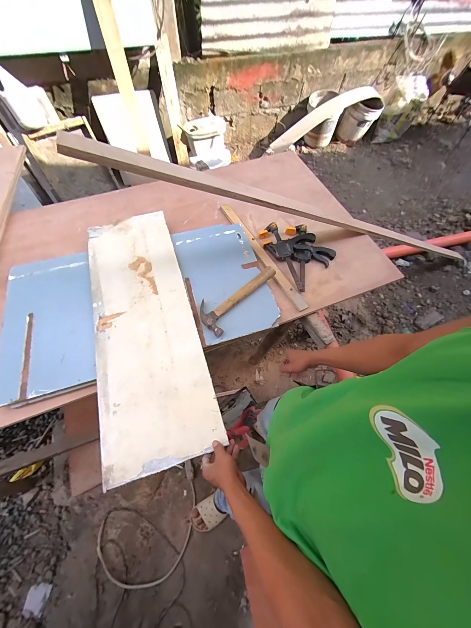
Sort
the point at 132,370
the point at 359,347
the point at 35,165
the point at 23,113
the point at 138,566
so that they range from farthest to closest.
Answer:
the point at 35,165 > the point at 23,113 > the point at 138,566 > the point at 132,370 > the point at 359,347

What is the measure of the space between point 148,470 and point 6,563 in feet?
3.378

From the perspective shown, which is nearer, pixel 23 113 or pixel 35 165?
pixel 23 113

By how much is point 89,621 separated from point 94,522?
293 mm

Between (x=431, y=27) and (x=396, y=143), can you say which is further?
(x=396, y=143)

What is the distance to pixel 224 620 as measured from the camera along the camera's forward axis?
2.821 ft

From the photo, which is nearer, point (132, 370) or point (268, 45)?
point (132, 370)

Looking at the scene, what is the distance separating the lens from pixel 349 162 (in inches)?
78.71

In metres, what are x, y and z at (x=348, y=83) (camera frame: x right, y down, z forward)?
(0.926, -1.895, 1.886)

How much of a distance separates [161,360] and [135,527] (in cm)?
86.8

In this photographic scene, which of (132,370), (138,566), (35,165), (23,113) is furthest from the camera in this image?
(35,165)

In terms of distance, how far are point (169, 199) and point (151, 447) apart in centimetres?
95.7

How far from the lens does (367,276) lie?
877mm

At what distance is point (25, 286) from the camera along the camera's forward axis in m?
0.788

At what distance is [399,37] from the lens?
1.477 metres

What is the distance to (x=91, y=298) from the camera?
77.0cm

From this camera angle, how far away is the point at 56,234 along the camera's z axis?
96.0 centimetres

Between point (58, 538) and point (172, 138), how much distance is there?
2.559 meters

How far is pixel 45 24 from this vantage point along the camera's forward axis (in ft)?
4.097

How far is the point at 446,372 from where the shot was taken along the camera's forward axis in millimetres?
199

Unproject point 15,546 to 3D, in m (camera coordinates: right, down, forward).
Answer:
(-0.910, 0.962, 0.948)

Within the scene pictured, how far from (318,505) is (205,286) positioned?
66.0 cm

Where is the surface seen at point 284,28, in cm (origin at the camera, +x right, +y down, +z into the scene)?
(38.5, -222.7, 178.9)
